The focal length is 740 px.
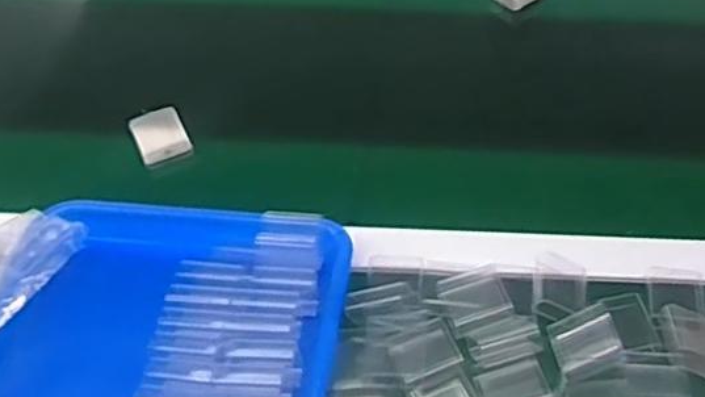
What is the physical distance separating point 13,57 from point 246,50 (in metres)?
0.226

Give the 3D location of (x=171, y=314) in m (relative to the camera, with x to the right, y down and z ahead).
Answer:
(-0.119, 0.077, 0.528)

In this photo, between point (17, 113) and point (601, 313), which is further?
point (17, 113)

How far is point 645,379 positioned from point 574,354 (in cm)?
5.0

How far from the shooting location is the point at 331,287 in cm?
55.6

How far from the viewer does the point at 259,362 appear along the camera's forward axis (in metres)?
0.516

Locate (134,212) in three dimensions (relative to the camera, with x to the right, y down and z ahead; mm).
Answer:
(-162, 9, 593)

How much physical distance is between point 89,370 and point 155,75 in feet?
1.045

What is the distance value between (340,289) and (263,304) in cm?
5.5

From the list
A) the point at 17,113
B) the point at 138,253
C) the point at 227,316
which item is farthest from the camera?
the point at 17,113

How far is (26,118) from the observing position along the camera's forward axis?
29.03 inches

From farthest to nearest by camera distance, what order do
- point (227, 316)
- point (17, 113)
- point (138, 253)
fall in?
1. point (17, 113)
2. point (138, 253)
3. point (227, 316)

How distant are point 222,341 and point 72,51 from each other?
0.417 m

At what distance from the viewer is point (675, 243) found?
570 millimetres

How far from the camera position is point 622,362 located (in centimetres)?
50.0

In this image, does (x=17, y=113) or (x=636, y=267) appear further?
(x=17, y=113)

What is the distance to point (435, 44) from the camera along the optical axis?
0.810 metres

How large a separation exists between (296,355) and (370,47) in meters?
0.401

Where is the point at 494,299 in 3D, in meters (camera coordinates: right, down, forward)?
(0.105, 0.073, 0.539)

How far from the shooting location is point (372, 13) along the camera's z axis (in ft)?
2.648

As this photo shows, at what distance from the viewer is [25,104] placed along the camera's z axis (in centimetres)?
75.0

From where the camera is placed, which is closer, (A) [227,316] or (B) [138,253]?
(A) [227,316]

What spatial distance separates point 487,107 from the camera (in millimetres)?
823
